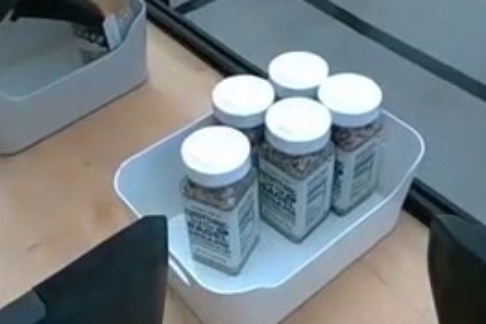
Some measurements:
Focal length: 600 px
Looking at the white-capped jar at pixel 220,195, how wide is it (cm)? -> About 5.1cm
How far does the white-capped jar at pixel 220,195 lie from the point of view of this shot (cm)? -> About 38.8cm
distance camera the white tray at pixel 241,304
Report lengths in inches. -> About 14.2in
